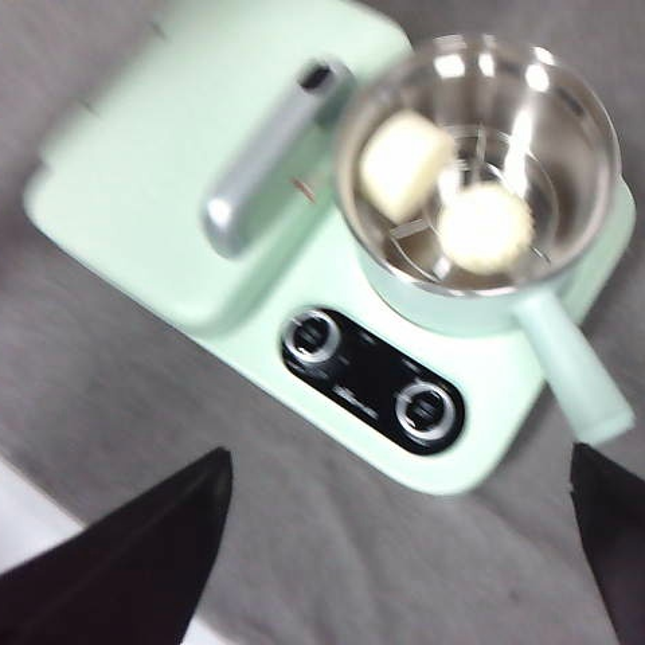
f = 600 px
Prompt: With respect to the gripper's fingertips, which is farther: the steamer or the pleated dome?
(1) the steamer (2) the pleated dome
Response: (1) the steamer

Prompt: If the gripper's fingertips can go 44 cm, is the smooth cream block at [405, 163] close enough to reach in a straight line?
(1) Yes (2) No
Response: (1) Yes

